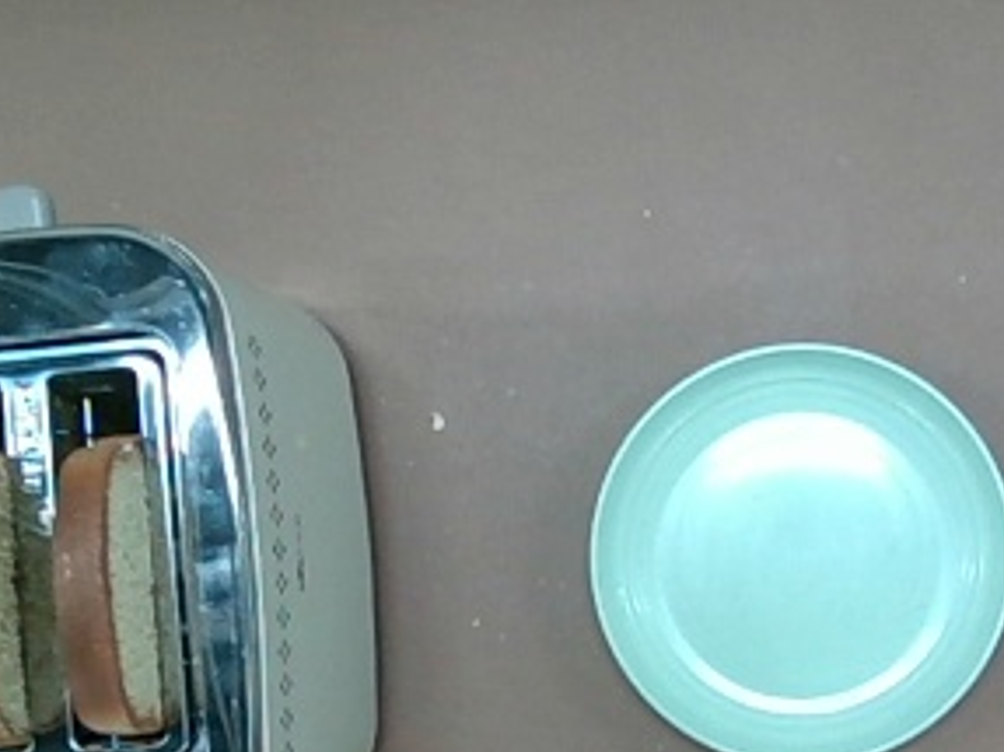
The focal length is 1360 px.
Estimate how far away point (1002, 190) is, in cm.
65.0
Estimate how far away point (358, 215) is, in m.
0.67
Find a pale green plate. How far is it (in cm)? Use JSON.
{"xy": [806, 554], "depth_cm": 64.9}
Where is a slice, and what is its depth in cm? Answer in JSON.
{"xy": [117, 624], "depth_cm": 45.6}
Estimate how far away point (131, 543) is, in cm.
46.9
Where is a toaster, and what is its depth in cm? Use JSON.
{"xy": [36, 337], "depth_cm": 49.0}
